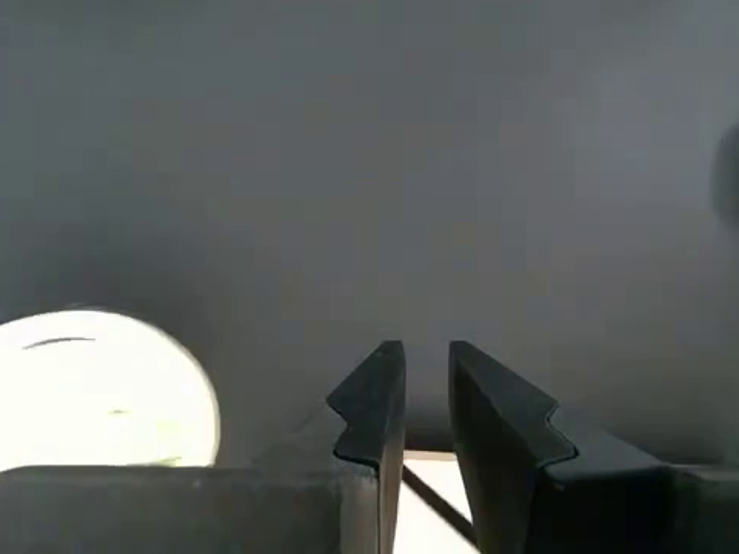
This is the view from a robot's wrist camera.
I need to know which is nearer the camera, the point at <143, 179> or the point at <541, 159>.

point at <143, 179>

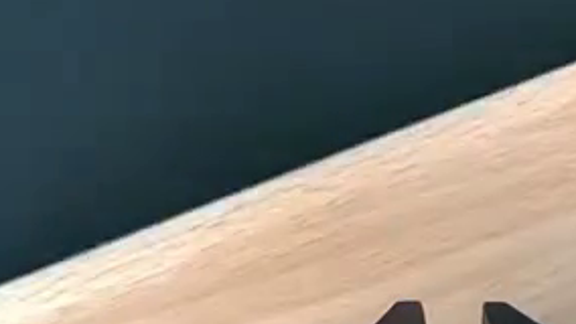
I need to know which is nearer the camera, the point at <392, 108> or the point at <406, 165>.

point at <406, 165>

